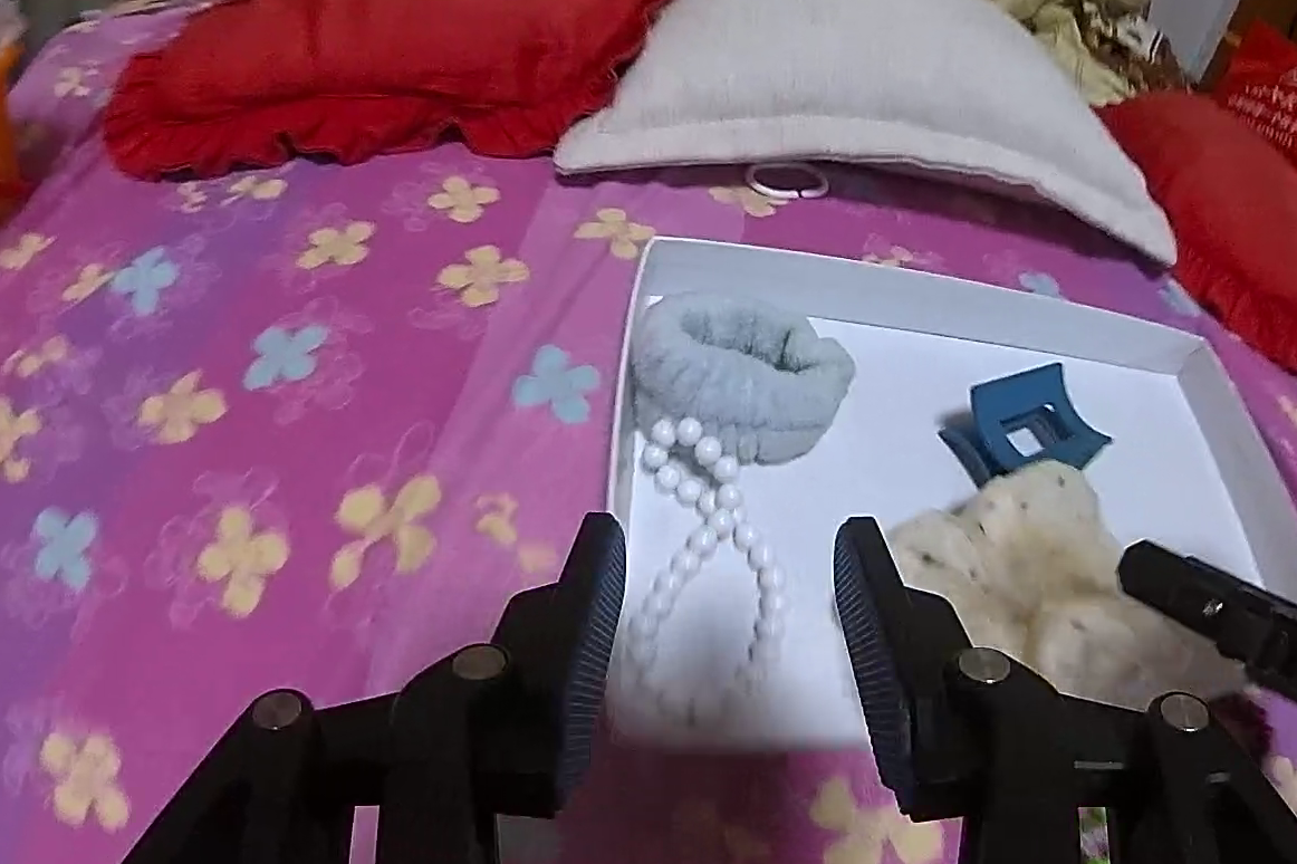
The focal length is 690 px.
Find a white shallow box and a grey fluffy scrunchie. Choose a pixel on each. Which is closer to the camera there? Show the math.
White shallow box: pixel (1190, 478), depth ~ 31.4 cm
Grey fluffy scrunchie: pixel (749, 372), depth ~ 24.4 cm
Compare the depths: 24.4 < 31.4
Answer: grey fluffy scrunchie
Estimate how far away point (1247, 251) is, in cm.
43.4
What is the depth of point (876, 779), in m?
0.192
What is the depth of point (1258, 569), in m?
0.278
